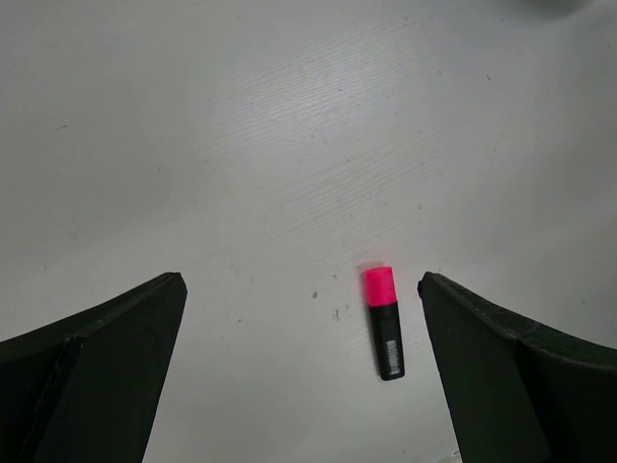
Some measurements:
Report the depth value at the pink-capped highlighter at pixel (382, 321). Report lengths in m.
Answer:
I'd say 0.356 m.
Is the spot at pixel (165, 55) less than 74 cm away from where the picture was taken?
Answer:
Yes.
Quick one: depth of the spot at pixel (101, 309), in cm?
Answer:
About 10.5 cm.
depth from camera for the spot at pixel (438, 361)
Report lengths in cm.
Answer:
13.2 cm or so.
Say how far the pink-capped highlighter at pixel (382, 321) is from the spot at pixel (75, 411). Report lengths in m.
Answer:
I get 0.299 m.
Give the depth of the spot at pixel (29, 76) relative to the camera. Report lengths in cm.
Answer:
About 31.9 cm.
